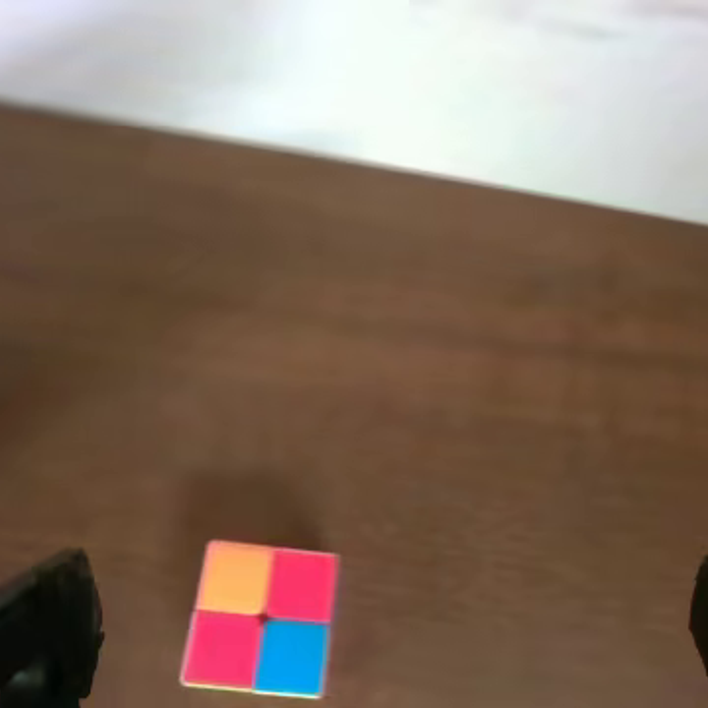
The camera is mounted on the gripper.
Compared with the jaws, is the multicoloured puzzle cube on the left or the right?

Left.

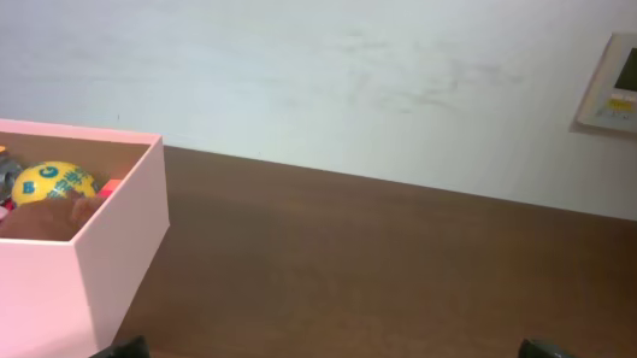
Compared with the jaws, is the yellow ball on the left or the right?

Left.

